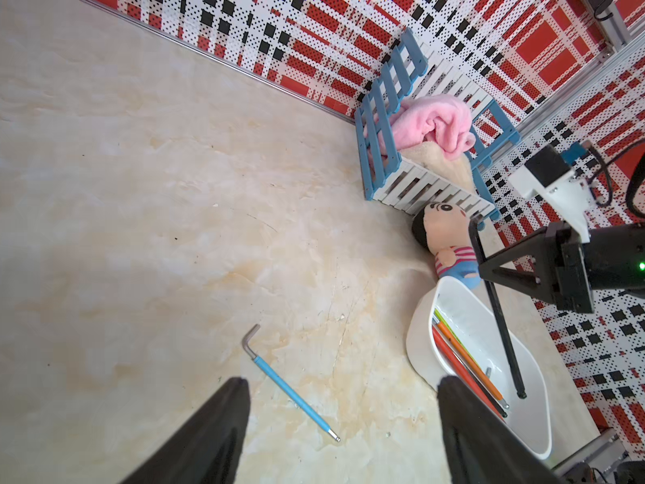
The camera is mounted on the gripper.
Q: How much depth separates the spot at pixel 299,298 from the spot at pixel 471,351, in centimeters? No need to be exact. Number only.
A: 11
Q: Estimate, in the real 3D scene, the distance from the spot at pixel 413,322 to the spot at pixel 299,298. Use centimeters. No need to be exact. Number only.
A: 19
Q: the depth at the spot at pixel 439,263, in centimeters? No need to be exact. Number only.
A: 49
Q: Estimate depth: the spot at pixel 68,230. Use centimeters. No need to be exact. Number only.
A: 28
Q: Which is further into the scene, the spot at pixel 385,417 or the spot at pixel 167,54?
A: spot at pixel 167,54
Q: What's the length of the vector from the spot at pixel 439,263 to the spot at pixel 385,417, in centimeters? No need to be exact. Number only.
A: 27
